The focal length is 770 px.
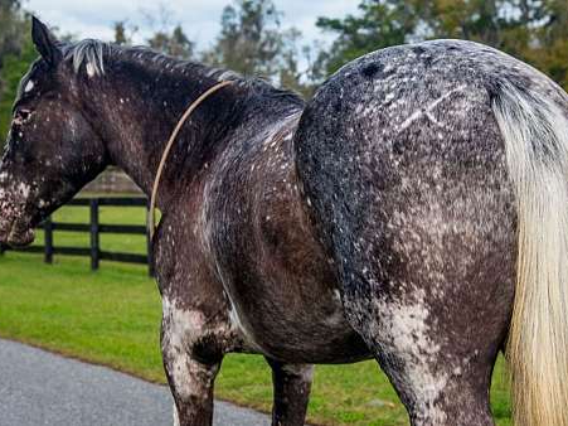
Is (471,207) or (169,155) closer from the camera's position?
(471,207)

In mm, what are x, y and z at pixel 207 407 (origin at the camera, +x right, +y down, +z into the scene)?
(-276, 700, 2767)

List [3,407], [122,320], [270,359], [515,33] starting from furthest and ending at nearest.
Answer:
[515,33] > [122,320] > [3,407] > [270,359]

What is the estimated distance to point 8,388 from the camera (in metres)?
5.54

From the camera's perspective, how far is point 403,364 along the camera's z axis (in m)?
1.90

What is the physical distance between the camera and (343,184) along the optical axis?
1.97 meters

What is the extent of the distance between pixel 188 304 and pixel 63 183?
2.97ft

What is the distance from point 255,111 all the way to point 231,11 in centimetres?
6568

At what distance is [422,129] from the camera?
6.23 ft

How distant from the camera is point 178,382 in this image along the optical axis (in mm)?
2760

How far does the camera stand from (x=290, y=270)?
7.16 feet

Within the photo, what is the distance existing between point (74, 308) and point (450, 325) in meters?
7.95

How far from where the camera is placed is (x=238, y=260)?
2.33m

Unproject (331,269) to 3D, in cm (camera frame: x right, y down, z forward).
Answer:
(13, 15, 209)

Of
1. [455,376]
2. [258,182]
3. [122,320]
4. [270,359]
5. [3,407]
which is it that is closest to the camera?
[455,376]

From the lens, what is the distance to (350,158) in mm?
1967

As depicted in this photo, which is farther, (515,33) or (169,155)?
(515,33)

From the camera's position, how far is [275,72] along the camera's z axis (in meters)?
52.1

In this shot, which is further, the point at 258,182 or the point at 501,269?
the point at 258,182

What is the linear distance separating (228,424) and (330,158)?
300cm

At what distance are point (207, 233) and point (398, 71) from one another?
873 millimetres

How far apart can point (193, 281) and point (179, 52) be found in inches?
1889

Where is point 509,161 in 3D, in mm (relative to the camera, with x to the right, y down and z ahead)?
(540, -122, 1828)
